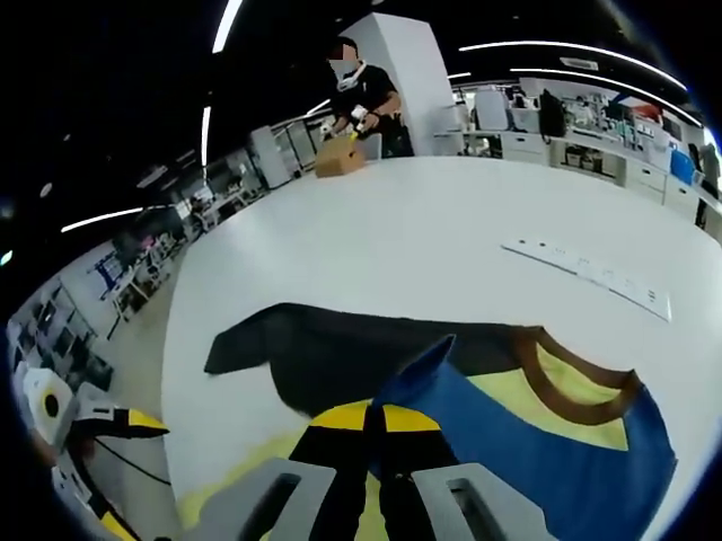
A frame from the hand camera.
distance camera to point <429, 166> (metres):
0.804
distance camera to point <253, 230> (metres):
0.788
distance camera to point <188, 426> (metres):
0.209
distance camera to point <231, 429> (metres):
0.200
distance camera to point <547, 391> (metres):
0.145
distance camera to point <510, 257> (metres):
0.290
